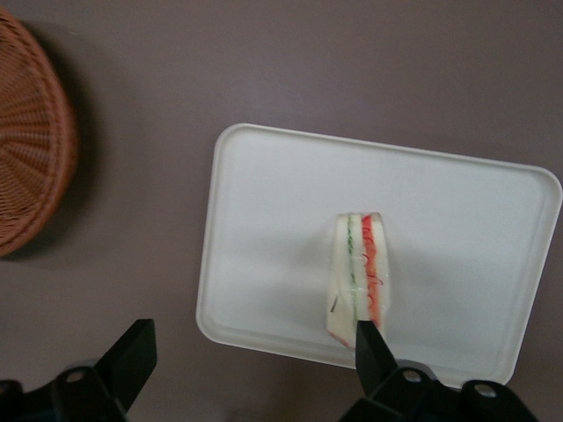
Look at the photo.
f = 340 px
what's the in-plane offset to the reddish-brown woven basket at (31, 149) from the tool tip's line -> Left: 28.5cm, up: 8.9cm
is the sandwich at (360, 286) on the gripper's right side
Answer yes or no. -> Yes
The cream tray at (264, 220): nearer than 20cm to the end effector's fingertips? Answer yes or no. -> No
Project the fingertip-to-reddish-brown woven basket at (31, 149) vector onto the approach axis: how long is it? -> 25.7cm
The sandwich at (360, 286) — how far ahead of the fingertips along the approach axis? -> 17.9cm
